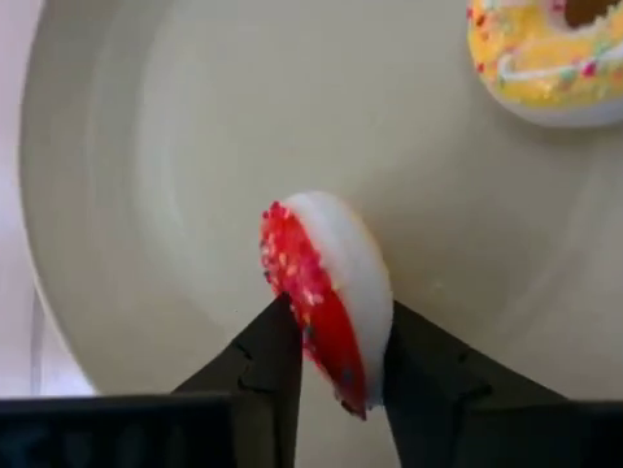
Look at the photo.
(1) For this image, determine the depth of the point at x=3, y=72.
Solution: Estimated at 18.7 centimetres.
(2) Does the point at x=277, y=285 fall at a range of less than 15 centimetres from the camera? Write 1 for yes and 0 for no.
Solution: 1
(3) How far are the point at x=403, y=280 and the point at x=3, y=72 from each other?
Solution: Straight line: 20.0 centimetres.
